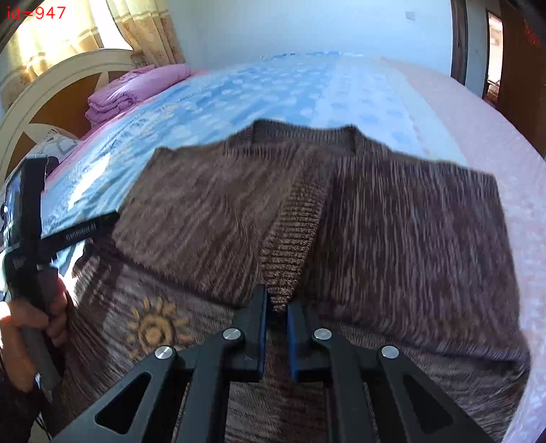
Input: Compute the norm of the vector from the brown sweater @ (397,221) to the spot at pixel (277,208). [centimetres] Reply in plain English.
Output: Straight line: 8.9 cm.
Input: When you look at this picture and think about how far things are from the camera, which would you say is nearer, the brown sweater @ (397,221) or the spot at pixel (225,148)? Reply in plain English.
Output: The brown sweater @ (397,221), by the look of it.
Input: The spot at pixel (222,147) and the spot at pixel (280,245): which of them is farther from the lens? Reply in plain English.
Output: The spot at pixel (222,147) lies farther out.
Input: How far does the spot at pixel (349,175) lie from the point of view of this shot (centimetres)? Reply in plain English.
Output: 17.8 cm or so.
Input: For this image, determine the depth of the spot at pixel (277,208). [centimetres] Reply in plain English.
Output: The depth is 16.1 cm.
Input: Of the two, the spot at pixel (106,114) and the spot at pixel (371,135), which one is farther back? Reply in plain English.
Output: I'd go with the spot at pixel (106,114).
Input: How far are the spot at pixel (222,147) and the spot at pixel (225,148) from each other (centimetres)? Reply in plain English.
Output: They're about 0.8 cm apart.
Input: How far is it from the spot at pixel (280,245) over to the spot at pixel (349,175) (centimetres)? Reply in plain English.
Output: It comes to 9.2 cm.
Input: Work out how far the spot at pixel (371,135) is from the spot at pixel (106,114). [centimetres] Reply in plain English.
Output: Roughly 125.8 cm in a straight line.
